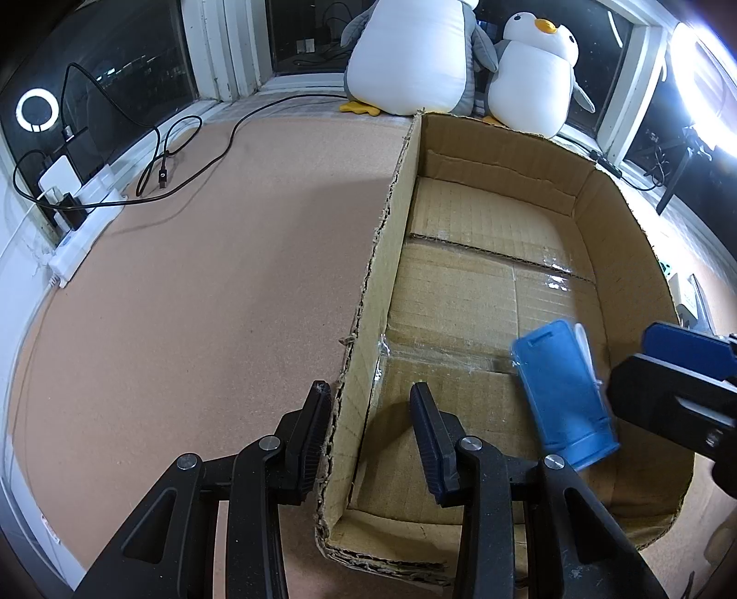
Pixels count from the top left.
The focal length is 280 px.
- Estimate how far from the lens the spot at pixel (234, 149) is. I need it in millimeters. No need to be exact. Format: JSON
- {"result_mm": 264}
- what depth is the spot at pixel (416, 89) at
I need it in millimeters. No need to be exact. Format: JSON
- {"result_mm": 264}
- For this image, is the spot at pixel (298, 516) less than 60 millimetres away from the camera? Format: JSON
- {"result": false}
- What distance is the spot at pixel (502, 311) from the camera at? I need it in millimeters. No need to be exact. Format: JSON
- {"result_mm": 157}
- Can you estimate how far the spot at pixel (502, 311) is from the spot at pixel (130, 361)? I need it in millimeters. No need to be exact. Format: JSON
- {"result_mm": 243}
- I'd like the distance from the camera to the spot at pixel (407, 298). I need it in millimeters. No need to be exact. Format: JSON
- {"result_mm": 161}
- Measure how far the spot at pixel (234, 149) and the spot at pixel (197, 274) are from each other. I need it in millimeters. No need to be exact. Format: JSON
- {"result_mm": 192}
